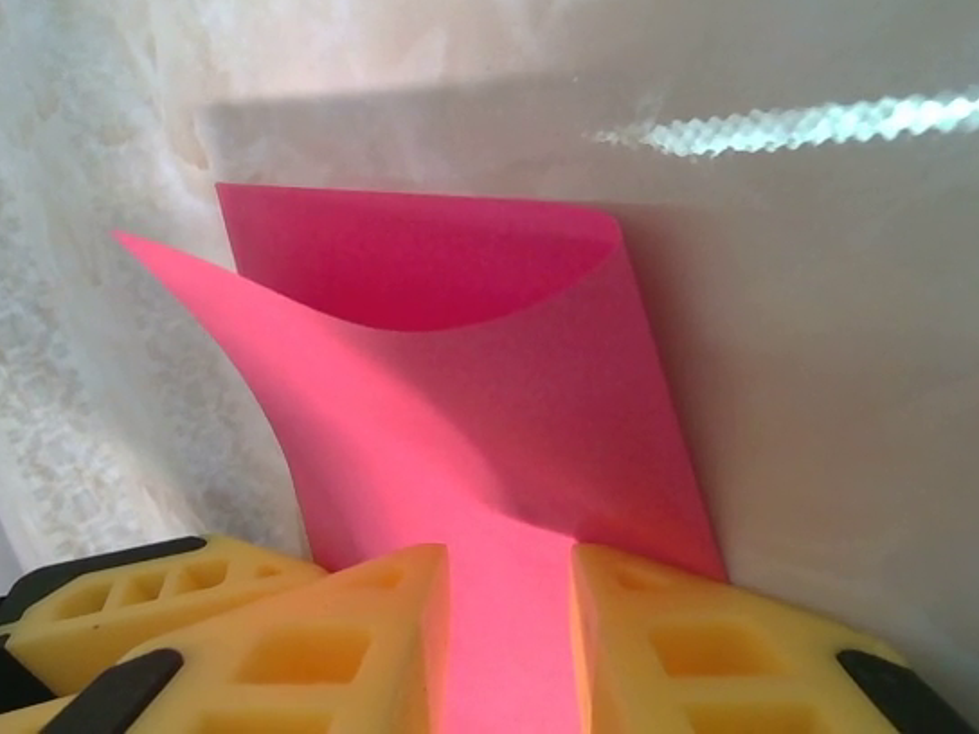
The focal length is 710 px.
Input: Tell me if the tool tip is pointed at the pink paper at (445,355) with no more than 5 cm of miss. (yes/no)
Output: yes
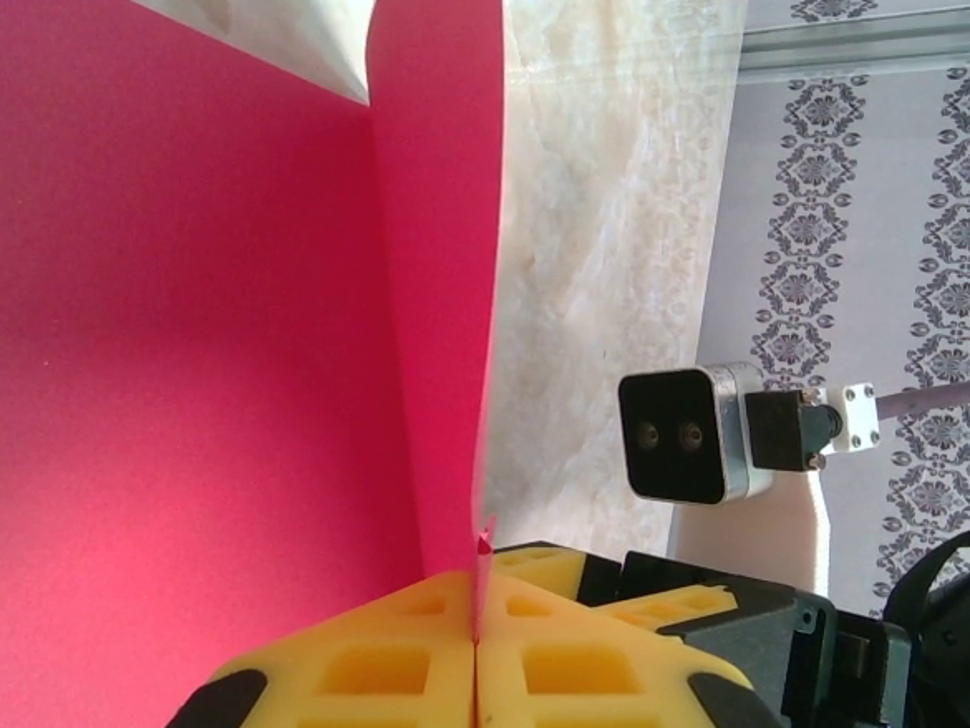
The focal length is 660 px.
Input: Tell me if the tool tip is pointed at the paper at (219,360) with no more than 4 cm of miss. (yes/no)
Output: no
